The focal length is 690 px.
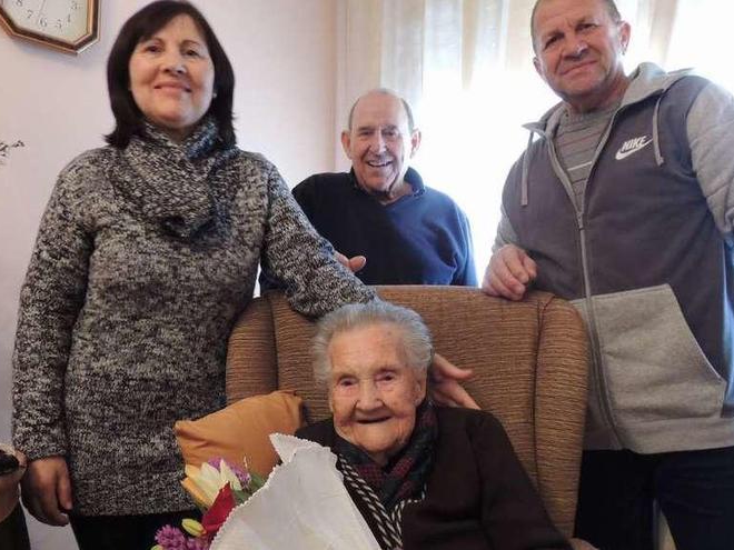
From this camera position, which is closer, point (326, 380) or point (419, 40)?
point (326, 380)

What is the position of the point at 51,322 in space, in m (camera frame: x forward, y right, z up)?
(1.24, -0.57, -0.09)

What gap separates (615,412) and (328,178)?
40.9 inches

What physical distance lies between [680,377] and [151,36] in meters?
1.21

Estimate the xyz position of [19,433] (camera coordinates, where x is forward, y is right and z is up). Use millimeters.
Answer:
(1204, -611, -280)

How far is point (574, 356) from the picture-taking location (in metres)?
1.32

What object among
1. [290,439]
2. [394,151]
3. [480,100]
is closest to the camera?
[290,439]

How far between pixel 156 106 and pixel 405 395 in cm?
73

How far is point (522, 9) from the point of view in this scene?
92.3 inches

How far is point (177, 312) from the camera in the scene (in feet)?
4.16

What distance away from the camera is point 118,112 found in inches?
54.5

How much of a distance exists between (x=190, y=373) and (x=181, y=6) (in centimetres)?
74

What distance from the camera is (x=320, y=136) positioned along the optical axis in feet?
9.29

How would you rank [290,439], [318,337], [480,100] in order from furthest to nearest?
[480,100] → [318,337] → [290,439]

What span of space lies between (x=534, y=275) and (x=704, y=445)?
0.45m

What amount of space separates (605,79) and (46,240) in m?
1.14

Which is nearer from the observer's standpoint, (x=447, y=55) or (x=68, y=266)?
(x=68, y=266)

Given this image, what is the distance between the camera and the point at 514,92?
2.37 meters

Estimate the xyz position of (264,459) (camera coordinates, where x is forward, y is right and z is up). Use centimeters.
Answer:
(122, -18, -33)

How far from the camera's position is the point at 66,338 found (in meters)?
1.26

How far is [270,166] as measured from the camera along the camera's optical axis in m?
1.45

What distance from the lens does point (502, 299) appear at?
1.44m

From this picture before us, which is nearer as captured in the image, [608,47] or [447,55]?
[608,47]
